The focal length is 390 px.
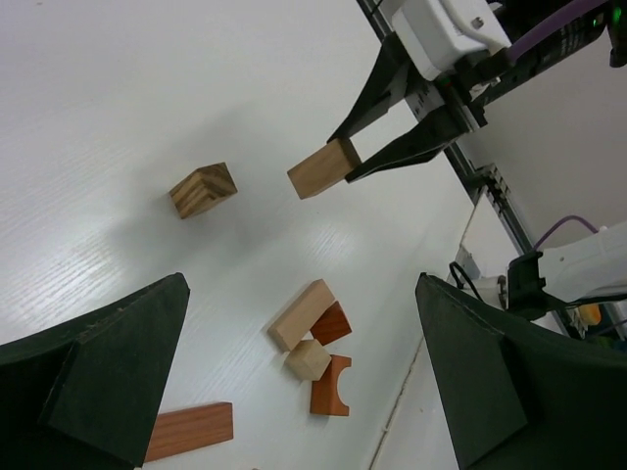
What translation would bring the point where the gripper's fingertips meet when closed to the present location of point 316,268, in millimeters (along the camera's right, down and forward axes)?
(6, 21, 309)

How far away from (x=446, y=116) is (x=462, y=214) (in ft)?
1.833

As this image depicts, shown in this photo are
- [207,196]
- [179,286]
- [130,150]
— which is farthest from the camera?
[130,150]

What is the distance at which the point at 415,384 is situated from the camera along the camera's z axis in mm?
522

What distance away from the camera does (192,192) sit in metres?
0.330

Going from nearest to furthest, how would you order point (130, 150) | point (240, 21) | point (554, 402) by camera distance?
point (554, 402) → point (130, 150) → point (240, 21)

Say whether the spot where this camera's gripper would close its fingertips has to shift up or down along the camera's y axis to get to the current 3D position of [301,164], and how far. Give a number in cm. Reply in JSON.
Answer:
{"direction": "up", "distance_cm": 8.2}

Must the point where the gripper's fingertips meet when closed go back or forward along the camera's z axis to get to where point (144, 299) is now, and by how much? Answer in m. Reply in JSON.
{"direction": "back", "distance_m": 0.033}

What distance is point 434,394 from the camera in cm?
54.4

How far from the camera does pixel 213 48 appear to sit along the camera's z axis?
1.430 ft

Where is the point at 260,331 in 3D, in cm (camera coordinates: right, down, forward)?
(-5.7, 9.6, 38.5)

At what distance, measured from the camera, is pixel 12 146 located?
0.923 feet

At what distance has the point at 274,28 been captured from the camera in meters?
0.518

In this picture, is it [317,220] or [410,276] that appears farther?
[410,276]

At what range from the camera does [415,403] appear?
51.1cm

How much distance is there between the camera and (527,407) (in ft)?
0.238

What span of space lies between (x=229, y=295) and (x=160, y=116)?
18.6 centimetres

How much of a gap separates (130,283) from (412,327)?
0.392m

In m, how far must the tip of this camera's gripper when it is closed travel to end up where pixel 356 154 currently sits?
0.202

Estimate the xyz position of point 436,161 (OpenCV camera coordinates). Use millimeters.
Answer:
(232, -145, 746)

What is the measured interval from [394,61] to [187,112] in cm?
23.0

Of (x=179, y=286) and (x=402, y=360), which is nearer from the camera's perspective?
(x=179, y=286)

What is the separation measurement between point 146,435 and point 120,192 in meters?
0.259

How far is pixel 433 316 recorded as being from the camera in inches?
5.12

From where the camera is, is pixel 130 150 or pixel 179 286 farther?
pixel 130 150

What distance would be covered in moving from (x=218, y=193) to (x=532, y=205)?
89.5 cm

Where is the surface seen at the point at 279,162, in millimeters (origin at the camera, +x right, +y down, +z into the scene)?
(-45, -88, 462)
